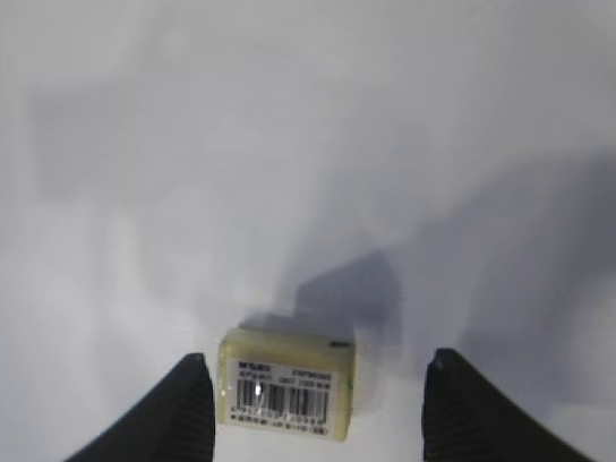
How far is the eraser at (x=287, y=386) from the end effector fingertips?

1.4 centimeters.

